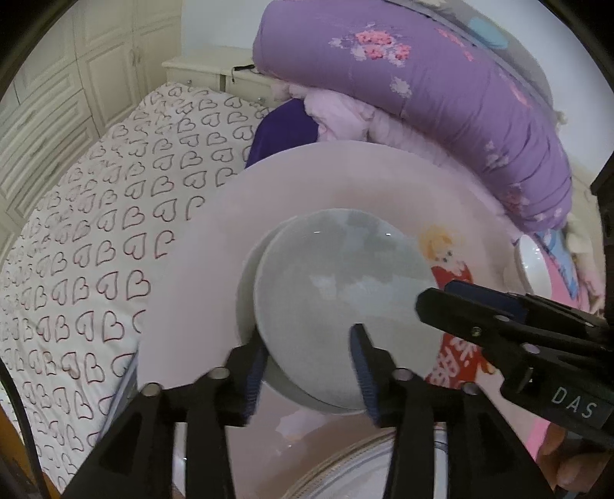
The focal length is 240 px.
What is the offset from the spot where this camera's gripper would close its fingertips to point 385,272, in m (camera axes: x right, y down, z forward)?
(0.054, -0.033, 0.028)

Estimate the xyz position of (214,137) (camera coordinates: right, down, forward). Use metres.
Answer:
(-0.324, -0.467, 0.726)

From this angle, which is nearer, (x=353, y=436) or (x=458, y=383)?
(x=353, y=436)

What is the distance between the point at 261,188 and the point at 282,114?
0.38 m

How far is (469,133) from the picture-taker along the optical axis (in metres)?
0.34

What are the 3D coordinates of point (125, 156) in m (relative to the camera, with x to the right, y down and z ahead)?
(-0.663, -0.414, 0.631)

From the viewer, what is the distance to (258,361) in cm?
9.5

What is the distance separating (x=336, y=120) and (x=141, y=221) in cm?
57.3

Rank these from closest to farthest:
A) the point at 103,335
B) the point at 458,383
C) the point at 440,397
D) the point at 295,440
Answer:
the point at 440,397
the point at 295,440
the point at 458,383
the point at 103,335

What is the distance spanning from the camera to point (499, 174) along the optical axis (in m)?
0.38

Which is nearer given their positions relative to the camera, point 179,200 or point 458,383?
point 458,383

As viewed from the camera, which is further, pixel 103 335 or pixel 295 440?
pixel 103 335

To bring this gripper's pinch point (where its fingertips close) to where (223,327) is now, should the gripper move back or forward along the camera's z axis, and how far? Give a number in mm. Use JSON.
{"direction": "forward", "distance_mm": 34}

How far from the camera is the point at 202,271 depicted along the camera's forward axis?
17.7 centimetres

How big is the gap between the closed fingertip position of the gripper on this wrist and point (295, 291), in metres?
0.03

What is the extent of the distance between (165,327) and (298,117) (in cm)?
51.6

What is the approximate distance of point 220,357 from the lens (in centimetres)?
15.5

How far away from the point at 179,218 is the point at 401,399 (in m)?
0.66

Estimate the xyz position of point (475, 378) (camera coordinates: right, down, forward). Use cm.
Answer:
(18.3, 11.7, 19.4)

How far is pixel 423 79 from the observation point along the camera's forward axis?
0.984ft

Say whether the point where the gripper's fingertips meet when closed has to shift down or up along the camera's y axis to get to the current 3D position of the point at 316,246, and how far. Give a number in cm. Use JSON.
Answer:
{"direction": "up", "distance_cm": 4.9}

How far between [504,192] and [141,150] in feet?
3.71

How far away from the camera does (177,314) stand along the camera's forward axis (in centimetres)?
15.9

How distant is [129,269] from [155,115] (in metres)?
0.72

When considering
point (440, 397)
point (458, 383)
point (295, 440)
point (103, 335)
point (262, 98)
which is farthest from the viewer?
point (262, 98)

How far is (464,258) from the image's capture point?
0.842ft

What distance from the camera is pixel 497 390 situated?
0.19 metres
